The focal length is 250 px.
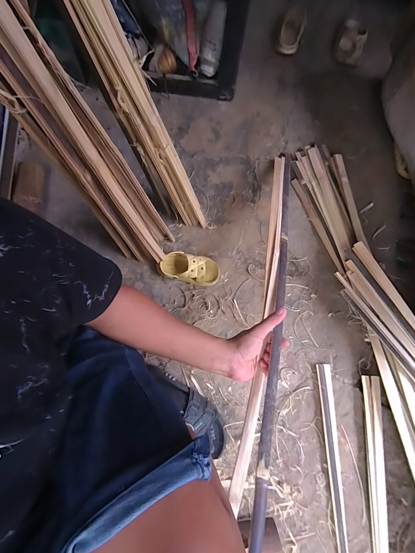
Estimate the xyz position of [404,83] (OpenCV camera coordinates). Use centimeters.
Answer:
(56.6, -56.4, 75.4)

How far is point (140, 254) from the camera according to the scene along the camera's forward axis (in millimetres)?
690

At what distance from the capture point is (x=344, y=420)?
672 millimetres

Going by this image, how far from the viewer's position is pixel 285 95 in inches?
37.68

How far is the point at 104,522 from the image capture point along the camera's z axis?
0.693ft

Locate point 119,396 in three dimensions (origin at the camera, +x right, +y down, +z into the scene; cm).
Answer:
(-11.0, 14.6, 30.0)

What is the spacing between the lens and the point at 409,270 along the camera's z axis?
79.7 centimetres

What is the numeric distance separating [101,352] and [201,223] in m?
0.498

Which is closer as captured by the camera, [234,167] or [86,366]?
[86,366]

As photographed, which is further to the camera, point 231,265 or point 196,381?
point 231,265

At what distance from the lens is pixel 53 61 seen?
0.888ft

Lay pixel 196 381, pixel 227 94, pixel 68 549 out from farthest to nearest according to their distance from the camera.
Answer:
pixel 227 94 > pixel 196 381 > pixel 68 549

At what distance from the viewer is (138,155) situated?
0.511 meters

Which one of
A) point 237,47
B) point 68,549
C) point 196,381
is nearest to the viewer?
point 68,549

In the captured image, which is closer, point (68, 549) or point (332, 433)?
point (68, 549)

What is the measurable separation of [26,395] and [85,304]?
0.103m

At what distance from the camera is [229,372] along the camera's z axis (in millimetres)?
426

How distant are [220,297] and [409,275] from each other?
1.851 feet

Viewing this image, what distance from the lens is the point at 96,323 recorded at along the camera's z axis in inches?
14.94

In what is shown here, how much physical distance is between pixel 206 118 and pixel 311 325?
78.6cm

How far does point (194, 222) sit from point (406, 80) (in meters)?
0.729

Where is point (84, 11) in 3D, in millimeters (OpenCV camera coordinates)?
(-155, -332, 287)

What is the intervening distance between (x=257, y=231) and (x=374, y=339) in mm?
418
